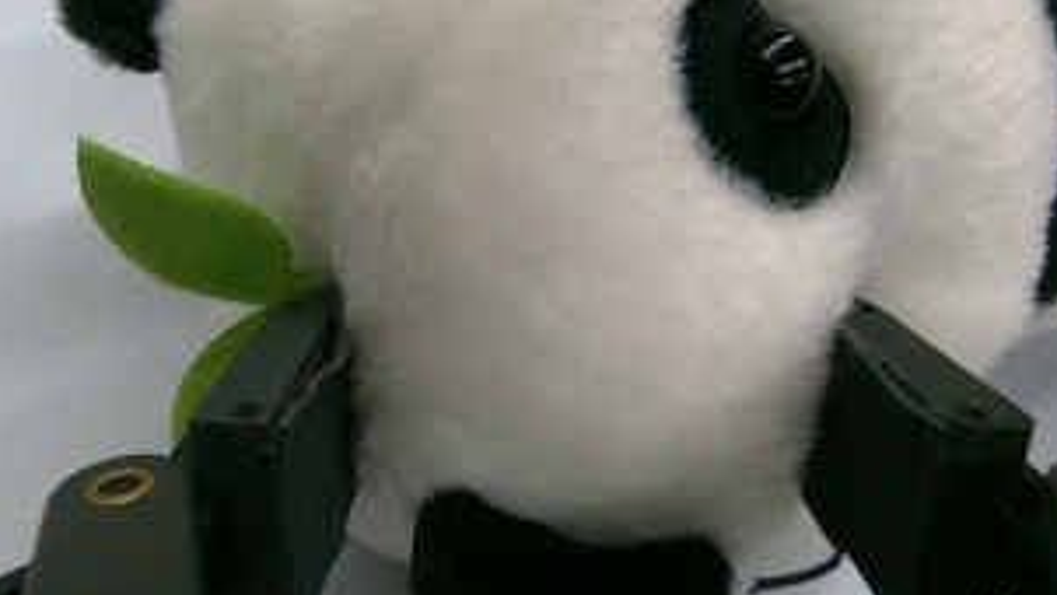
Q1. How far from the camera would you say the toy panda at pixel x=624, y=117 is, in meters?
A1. 0.087 meters or so.

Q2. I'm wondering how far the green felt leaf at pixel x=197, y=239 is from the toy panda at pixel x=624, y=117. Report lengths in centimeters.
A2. Around 5.0 centimeters.

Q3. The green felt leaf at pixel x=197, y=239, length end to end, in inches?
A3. close to 1.0 inches

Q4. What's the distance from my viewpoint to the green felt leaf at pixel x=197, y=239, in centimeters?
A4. Maybe 8.3 centimeters.

